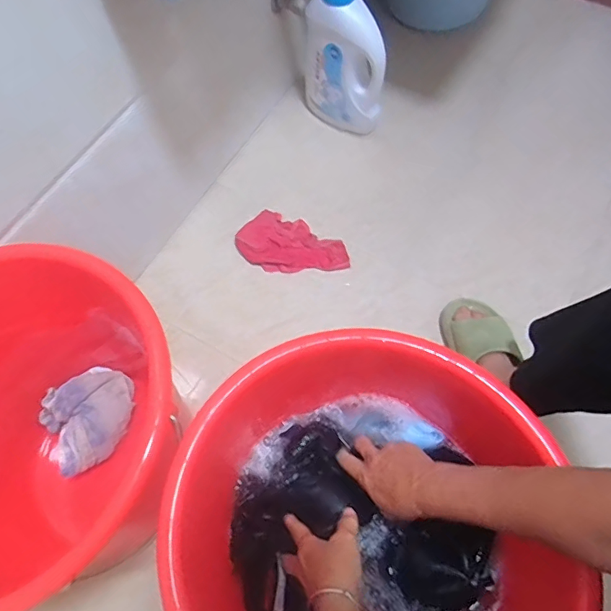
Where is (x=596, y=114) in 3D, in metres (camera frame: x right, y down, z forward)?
(0.723, -0.474, 1.212)

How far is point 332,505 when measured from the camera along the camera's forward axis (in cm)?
55.5

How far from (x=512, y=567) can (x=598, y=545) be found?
210 millimetres

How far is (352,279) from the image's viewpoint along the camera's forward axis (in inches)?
34.86

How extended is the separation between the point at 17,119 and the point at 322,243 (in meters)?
0.52

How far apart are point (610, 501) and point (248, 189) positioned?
0.84 m

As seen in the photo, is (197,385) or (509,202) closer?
(197,385)

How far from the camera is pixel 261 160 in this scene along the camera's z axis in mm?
1023

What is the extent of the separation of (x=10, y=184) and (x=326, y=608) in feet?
1.83

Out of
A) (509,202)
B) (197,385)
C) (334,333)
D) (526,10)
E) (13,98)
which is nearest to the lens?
(334,333)

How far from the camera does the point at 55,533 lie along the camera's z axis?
0.72 meters

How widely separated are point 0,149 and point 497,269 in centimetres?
81.5

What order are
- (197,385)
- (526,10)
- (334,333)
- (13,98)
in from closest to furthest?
(334,333)
(13,98)
(197,385)
(526,10)

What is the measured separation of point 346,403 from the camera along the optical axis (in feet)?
1.98

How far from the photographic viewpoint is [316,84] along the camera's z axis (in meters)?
0.99

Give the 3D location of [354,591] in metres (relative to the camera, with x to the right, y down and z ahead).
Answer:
(0.042, 0.244, 0.416)

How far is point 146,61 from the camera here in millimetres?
684

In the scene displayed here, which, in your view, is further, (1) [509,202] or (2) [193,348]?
(1) [509,202]

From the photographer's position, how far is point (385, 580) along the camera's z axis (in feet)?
1.68

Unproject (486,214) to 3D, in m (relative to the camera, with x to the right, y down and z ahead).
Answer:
(0.361, -0.182, 0.970)

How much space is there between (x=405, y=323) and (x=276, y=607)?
20.29 inches

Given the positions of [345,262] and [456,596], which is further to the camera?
[345,262]

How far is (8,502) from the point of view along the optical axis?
68.1 centimetres
